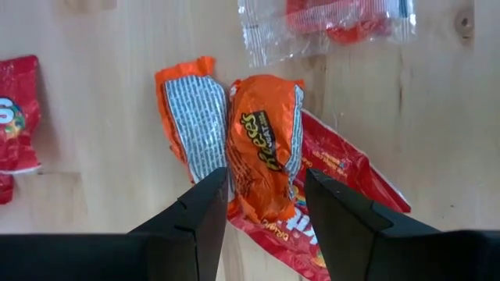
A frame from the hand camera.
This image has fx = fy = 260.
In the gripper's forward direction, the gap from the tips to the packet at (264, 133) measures 14 mm.
